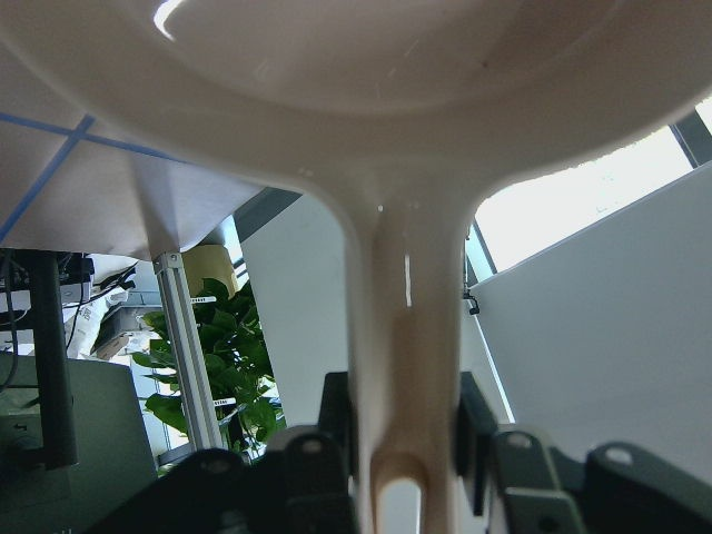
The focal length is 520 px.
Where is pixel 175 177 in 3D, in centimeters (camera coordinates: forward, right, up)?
(59.7, -21.8, 10.2)

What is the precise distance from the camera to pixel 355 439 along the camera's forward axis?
0.474 ft

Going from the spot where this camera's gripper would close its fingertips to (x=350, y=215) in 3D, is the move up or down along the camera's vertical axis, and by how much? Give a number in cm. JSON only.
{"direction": "up", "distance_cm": 5.3}

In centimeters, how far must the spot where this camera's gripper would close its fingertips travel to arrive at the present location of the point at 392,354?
2.1

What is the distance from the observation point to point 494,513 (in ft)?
0.33

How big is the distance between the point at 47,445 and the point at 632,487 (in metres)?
0.79

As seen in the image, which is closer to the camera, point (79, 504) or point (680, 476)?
point (680, 476)

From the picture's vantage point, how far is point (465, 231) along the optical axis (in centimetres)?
14.7

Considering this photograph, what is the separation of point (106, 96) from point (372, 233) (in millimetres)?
85

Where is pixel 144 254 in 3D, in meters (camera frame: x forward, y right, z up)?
(0.755, -0.321, 0.017)

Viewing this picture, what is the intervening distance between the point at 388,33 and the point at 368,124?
0.04 meters

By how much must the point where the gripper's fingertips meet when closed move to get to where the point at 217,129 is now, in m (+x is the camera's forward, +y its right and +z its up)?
(0.007, -0.059, 0.082)

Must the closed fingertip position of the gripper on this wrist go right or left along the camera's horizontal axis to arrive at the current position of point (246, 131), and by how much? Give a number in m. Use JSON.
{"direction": "left", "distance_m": 0.050}

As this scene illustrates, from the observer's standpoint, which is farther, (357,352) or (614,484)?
(357,352)

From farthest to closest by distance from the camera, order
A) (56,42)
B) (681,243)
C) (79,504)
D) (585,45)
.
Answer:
(681,243), (79,504), (585,45), (56,42)

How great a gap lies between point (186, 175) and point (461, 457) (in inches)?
21.19

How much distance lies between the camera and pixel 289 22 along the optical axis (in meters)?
0.18

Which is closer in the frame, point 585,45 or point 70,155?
point 585,45

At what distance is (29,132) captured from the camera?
1.511 feet

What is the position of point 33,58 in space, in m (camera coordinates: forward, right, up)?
(0.135, -0.087, 0.054)

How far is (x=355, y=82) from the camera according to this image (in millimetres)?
190

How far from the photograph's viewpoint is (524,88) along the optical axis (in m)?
0.18

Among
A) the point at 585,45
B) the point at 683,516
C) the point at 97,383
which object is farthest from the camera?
the point at 97,383

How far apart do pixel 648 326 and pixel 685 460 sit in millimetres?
321

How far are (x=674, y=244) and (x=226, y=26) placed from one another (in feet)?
4.38

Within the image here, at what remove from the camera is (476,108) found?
0.18 meters

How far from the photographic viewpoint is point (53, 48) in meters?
0.14
